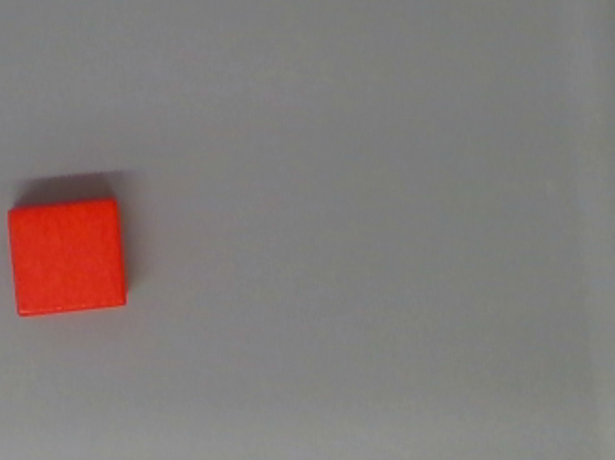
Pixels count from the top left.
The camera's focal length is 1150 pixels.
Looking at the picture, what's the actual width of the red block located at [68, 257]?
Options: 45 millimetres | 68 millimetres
45 millimetres
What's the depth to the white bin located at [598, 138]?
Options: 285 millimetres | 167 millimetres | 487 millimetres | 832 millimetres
487 millimetres
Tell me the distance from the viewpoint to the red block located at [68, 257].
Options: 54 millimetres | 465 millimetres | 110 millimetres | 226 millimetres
465 millimetres
